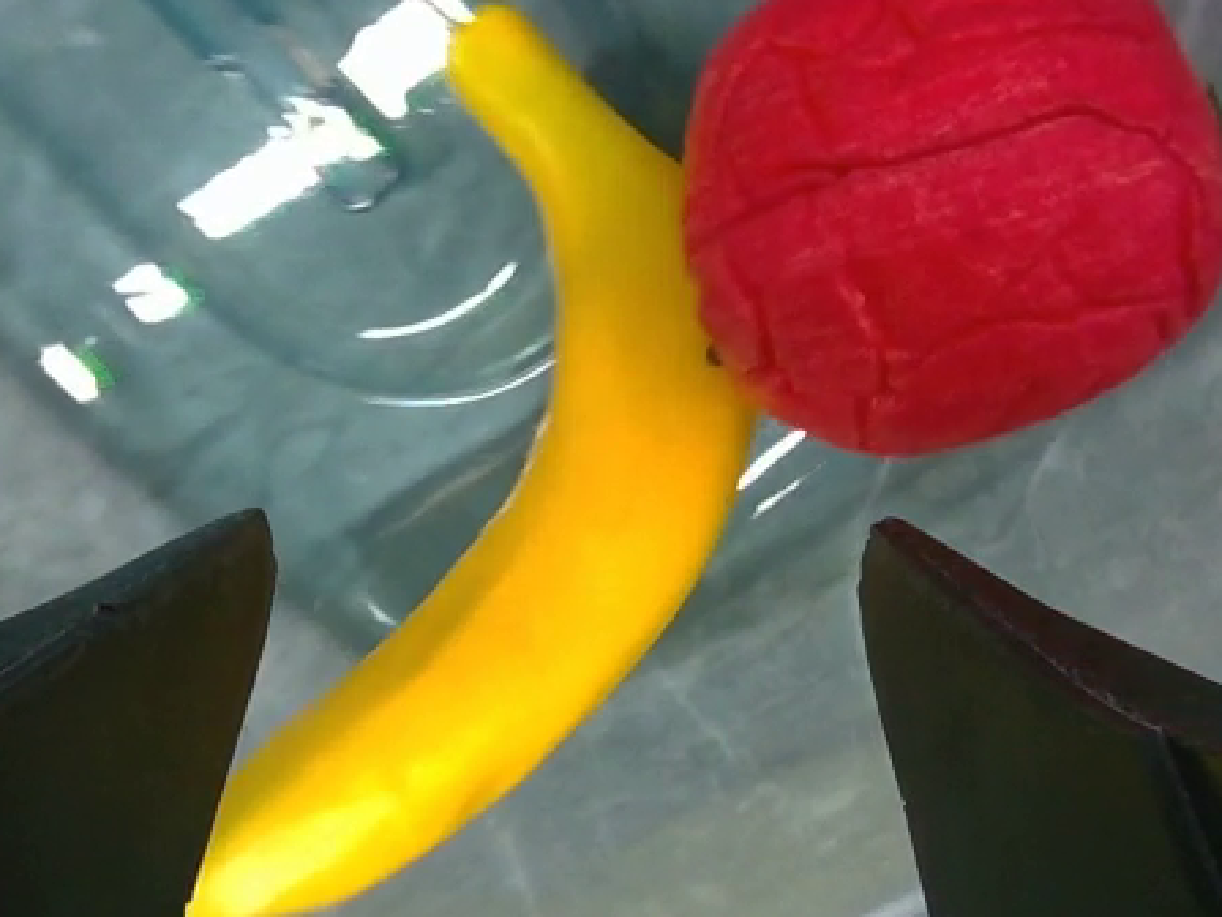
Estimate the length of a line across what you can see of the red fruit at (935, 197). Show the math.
Actual span: about 6.1 cm
Edge pixels: (691, 261), (1218, 123)
Span in pixels = sqrt((1218 - 691)^2 + (261 - 123)^2) = 545 px
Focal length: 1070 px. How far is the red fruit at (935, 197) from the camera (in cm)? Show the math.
Distance = focal length * actual span / span in pixels = 1070 * 6.1 / 545 = 12.0 cm
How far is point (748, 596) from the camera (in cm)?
21.6
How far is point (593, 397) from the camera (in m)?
0.165
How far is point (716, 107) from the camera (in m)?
0.129
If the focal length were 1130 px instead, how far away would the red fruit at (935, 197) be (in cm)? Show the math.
Distance = focal length * actual span / span in pixels = 1130 * 6.1 / 545 = 12.6 cm
